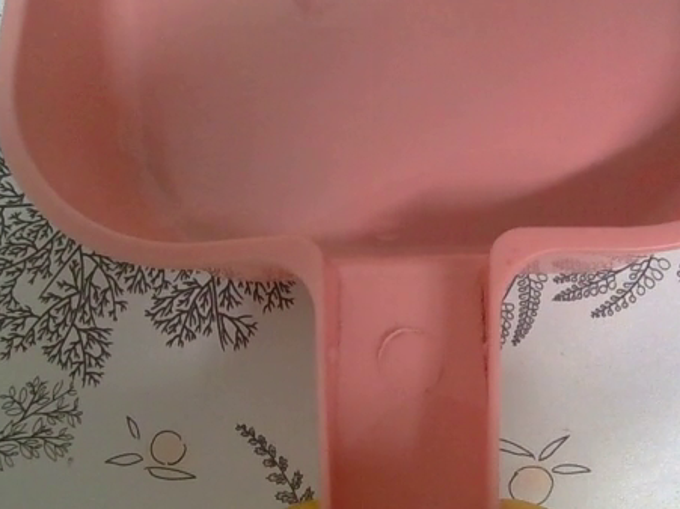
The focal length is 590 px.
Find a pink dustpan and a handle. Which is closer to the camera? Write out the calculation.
Pink dustpan: at (398, 131), depth ~ 11.9 cm
Handle: at (407, 497), depth ~ 8.1 cm
Depths: 8.1 < 11.9
Closer to the camera: handle
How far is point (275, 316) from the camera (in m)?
0.120
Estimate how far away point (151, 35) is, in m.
0.123
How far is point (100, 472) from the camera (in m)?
0.121
